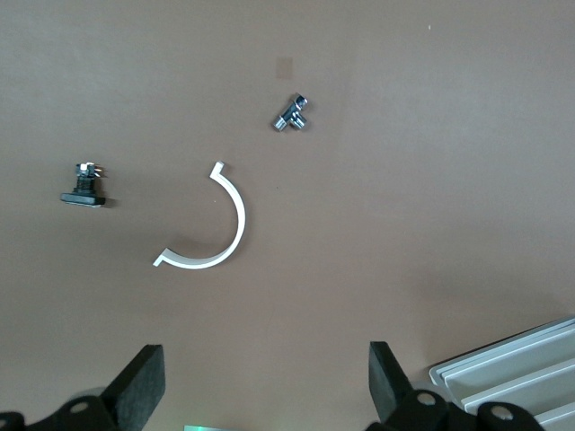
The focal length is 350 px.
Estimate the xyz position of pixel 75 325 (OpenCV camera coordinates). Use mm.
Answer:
(-370, 183, 593)

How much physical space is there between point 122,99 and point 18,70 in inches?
5.92

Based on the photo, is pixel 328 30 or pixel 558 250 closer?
pixel 328 30

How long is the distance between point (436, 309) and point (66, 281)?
62.6cm

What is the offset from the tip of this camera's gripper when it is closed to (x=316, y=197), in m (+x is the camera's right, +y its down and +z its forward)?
(0.052, -0.097, 0.386)

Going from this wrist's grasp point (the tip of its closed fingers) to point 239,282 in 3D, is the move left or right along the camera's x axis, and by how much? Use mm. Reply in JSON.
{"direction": "left", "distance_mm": 74}

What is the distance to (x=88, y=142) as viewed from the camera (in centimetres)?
52.4

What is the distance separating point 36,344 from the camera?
0.600 m

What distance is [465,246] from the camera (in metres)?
0.573

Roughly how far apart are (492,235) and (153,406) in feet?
1.911

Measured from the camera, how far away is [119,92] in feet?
1.670

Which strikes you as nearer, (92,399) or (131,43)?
(92,399)

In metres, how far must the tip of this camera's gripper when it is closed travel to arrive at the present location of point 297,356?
0.485

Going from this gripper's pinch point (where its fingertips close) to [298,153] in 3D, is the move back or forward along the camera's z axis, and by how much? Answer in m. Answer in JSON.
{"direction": "forward", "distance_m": 0.370}

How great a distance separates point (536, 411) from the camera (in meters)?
0.491

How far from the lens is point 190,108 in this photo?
1.693 ft

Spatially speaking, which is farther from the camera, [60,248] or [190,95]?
[60,248]

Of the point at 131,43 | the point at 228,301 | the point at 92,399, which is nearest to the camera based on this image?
the point at 92,399

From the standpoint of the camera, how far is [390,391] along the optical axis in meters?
0.116

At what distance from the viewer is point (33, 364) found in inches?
23.96

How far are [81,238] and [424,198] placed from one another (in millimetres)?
555

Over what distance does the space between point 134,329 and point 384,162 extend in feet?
1.652

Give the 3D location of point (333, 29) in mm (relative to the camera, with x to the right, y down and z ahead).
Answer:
(62, -272, 494)

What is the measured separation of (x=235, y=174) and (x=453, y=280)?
402mm

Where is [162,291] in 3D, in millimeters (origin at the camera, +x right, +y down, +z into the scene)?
(-215, 121, 582)

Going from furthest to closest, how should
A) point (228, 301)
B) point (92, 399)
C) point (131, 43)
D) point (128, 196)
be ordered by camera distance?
point (228, 301) > point (128, 196) > point (131, 43) > point (92, 399)

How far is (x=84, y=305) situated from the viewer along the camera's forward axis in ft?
1.920
